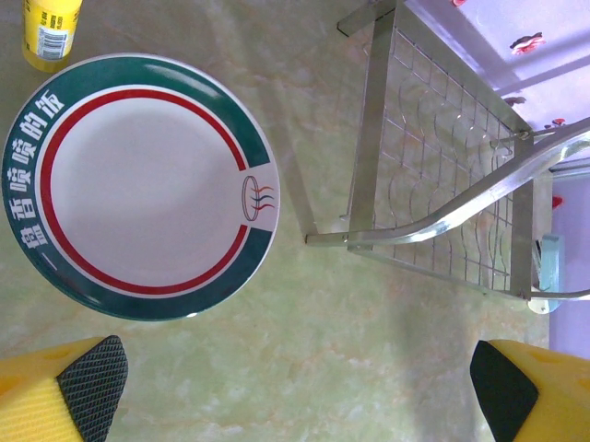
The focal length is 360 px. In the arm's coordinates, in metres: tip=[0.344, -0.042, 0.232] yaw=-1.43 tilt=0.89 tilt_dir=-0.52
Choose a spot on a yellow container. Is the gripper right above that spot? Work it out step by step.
Yellow container: pixel (50, 33)
Spot straight below the gripper: (127, 294)
Offset right in the image ≈ -0.063 m
Offset up in the image ≈ 0.150 m
Image right, in the arm's axes = (cos(yaw), sin(yaw)) = (cos(-1.43), sin(-1.43)) = (0.140, -0.990)
Image up, in the arm's axes = (-sin(yaw), cos(yaw)) = (0.990, 0.140)
Move = offset right * image right + offset up * image up = -0.063 * (0.140, -0.990) + 0.150 * (0.990, 0.140) = (0.140, 0.083) m
Goal = tip + move = (0.344, -0.042) + (0.140, 0.083) = (0.484, 0.041) m
Length of the move = sqrt(0.140^2 + 0.083^2) = 0.163 m
Lined up (within 0.02 m)? 0.163 >= 0.02, so no
